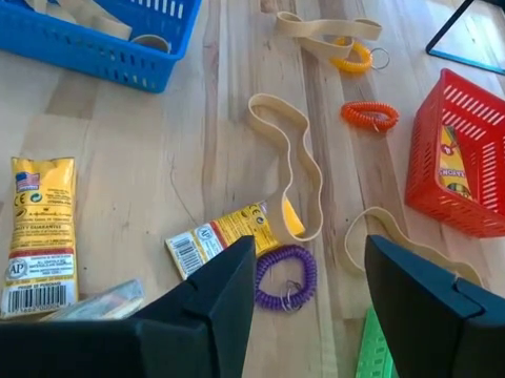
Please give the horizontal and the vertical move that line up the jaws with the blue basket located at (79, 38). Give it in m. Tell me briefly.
Slide 0.149 meters to the left and 0.071 meters up.
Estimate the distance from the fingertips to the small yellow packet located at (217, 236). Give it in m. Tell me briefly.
I estimate 0.141 meters.
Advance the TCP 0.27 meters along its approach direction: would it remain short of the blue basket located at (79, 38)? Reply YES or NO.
NO
